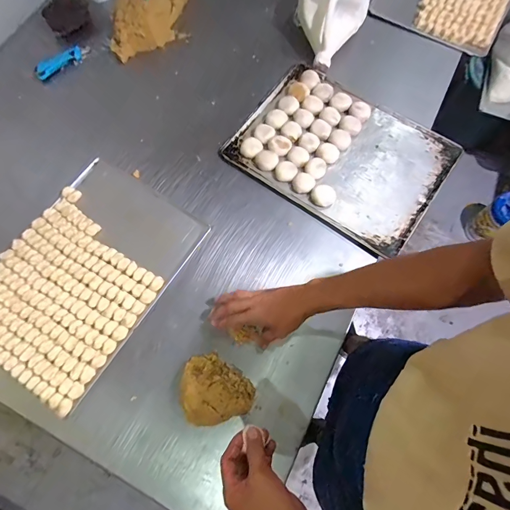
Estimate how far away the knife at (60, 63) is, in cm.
87.0
